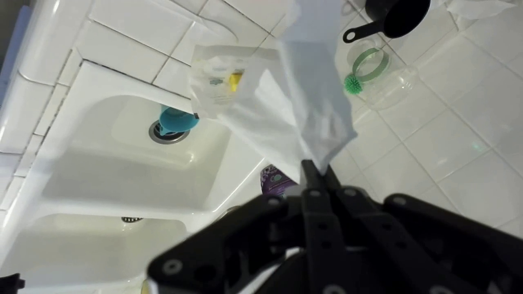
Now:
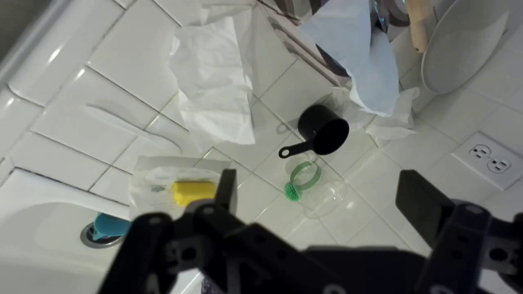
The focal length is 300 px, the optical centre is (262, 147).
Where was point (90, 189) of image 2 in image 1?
[153, 82]
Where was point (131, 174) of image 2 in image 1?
[189, 66]
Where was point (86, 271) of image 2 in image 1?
[158, 163]
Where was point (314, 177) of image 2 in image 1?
[378, 66]
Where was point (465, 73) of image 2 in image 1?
out of view
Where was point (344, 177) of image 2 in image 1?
[415, 65]
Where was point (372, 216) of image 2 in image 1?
[441, 109]
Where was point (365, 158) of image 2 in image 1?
[440, 44]
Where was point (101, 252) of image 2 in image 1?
[168, 147]
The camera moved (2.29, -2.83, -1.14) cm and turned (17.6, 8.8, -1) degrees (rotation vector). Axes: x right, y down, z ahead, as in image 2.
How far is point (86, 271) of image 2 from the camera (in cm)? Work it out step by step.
Same point in image 1: (158, 163)
Lens distortion: small
With the camera's turn undone = (158, 163) rotated by (-17.6, -8.8, 1) degrees = (92, 263)
Parallax in y = 263 - 271 = -8 px, too small to triangulate
Depth by eye ≈ 80.2 cm
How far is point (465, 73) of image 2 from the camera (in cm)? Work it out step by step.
Same point in image 1: out of view, so can't triangulate
Depth by eye ≈ 66.1 cm
